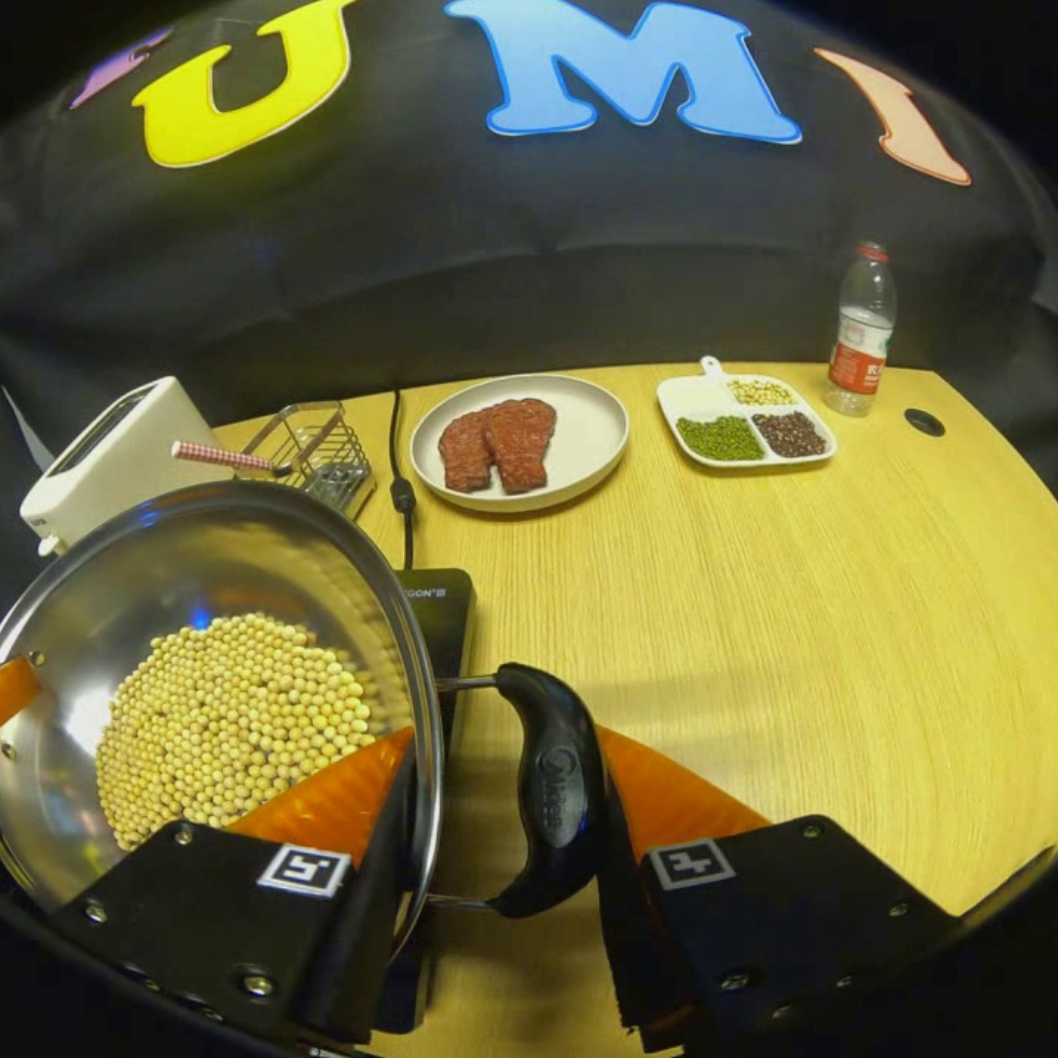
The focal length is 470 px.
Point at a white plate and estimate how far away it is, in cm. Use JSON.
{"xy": [593, 421], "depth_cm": 45.4}
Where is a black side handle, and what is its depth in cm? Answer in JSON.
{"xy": [561, 760], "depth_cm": 10.5}
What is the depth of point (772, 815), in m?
0.186
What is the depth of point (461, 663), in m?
0.264
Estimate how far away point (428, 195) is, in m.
0.384
